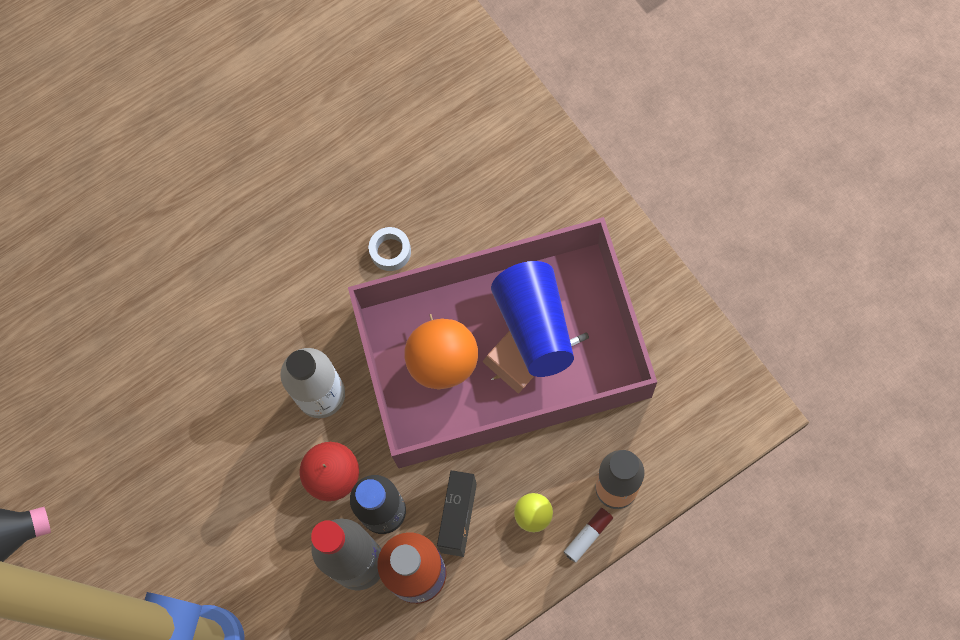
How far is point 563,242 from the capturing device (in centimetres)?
155.0

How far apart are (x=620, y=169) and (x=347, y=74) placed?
1056mm

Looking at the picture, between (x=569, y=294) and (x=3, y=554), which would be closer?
(x=3, y=554)

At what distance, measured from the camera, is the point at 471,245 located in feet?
5.242

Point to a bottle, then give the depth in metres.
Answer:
(346,553), 1.321 metres

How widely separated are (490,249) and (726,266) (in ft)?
3.753

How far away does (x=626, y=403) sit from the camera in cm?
152.8

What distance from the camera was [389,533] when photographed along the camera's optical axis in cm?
150.5

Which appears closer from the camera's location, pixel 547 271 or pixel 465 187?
pixel 547 271

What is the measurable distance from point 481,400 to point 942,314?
1.310m

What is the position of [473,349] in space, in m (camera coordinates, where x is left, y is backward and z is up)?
(0.007, -1.497, -0.033)

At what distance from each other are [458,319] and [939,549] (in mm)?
1252

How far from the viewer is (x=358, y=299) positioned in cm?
154.3

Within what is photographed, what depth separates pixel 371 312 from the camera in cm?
157.6

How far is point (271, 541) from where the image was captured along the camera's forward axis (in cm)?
150.8

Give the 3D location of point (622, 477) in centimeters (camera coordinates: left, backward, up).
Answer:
(-14.5, -136.5, -16.0)

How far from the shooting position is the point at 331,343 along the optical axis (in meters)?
1.571

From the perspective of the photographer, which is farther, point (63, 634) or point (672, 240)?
point (672, 240)
